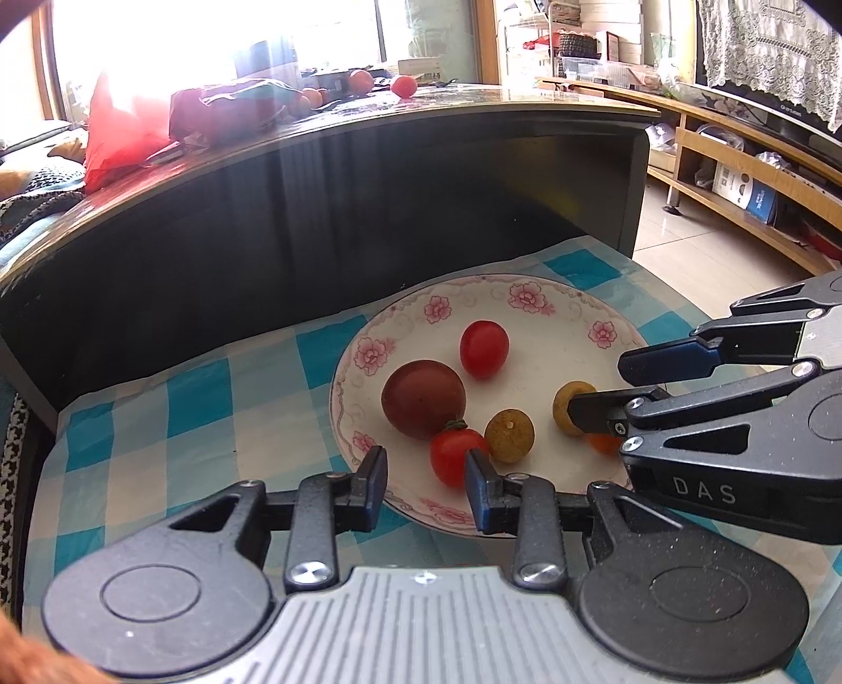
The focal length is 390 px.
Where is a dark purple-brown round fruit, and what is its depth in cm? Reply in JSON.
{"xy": [424, 400], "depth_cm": 19.0}
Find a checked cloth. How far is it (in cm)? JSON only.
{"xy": [158, 421], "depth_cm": 23.8}
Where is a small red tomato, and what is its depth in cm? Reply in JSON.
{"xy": [453, 455], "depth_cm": 17.5}
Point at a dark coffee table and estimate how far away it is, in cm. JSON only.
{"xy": [369, 174], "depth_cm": 24.2}
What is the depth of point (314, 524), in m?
0.08
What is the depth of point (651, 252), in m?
0.88
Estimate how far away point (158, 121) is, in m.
0.37
